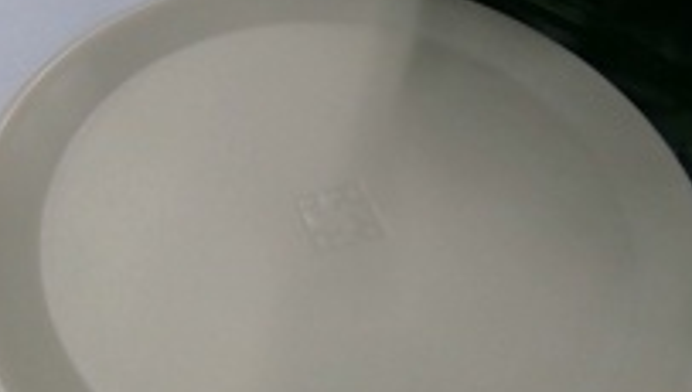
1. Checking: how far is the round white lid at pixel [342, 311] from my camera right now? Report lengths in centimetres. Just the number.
7.9
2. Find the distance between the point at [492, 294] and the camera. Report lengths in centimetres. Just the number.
8.2
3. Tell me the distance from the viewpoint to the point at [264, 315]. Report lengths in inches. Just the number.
3.1
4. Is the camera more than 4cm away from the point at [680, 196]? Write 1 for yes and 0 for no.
1
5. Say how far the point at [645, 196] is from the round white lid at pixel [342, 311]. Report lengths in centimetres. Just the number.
4.0
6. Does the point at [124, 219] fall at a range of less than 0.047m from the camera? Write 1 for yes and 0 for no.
0
